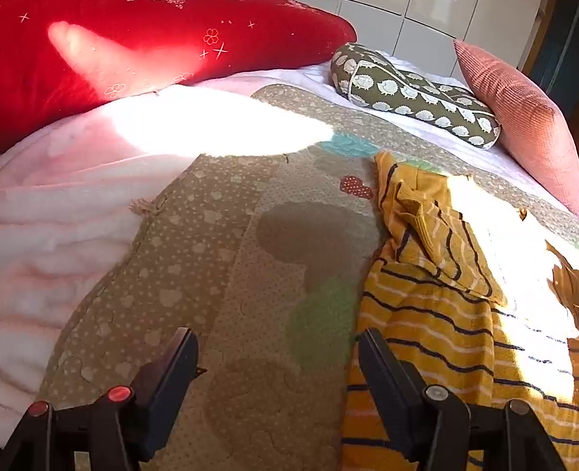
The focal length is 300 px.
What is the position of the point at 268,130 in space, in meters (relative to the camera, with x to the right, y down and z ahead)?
(-0.029, -0.147, 0.404)

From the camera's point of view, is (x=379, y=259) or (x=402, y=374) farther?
(x=379, y=259)

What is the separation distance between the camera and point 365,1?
4.834 ft

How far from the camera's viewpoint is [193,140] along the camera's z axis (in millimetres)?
362

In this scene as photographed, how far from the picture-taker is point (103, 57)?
0.321 m

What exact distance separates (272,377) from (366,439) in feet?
0.247

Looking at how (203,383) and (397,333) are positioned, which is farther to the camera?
(397,333)

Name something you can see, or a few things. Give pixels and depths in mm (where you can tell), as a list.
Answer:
- pink cushion [521,120]: 442 mm
- pink blanket [12,243]
- red pillow [85,57]: 301 mm
- patterned quilt [262,268]: 251 mm
- green patterned bolster [418,96]: 534 mm

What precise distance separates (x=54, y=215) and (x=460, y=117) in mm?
727

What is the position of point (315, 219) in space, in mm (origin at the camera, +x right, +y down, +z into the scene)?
(26, -16, 302)

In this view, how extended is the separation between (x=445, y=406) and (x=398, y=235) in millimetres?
224

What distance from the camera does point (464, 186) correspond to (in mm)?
390

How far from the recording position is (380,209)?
0.325m

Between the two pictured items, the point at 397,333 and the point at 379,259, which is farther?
the point at 379,259

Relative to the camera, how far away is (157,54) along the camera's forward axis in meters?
0.382

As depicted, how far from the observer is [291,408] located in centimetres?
17.2

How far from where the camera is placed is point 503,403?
0.179 meters

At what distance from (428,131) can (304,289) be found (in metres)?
0.502
